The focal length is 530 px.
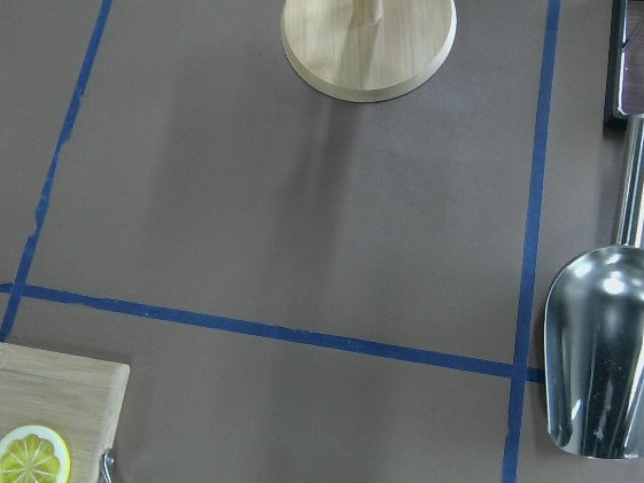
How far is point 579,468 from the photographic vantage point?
1.204 feet

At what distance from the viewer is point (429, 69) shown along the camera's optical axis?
0.444 metres

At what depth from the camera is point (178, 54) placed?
480 millimetres

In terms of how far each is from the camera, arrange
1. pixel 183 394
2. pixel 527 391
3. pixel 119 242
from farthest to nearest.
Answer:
1. pixel 119 242
2. pixel 183 394
3. pixel 527 391

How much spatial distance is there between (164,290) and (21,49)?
274mm

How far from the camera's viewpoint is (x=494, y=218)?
415 millimetres

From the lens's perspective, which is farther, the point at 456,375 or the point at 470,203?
the point at 470,203

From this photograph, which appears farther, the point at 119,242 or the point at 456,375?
the point at 119,242

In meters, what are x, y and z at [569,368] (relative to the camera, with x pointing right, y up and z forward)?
(0.173, -0.089, 0.365)

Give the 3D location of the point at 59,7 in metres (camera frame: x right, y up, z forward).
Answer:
(-0.247, 0.221, 0.505)

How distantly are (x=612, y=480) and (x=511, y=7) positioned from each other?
1.260 feet

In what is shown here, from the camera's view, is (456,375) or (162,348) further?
(162,348)

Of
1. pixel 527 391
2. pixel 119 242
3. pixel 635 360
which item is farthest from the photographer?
pixel 119 242

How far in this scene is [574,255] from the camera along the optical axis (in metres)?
0.402

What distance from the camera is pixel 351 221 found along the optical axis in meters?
0.427

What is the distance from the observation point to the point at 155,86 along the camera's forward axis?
0.474 metres

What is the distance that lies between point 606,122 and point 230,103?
1.025ft

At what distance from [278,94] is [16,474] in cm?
35.3

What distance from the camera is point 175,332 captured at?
0.421 metres

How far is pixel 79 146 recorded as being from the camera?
0.468m

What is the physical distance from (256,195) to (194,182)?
5.5cm

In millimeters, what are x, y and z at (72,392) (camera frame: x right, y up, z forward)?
(-186, -113, 404)

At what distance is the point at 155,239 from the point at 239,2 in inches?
9.03
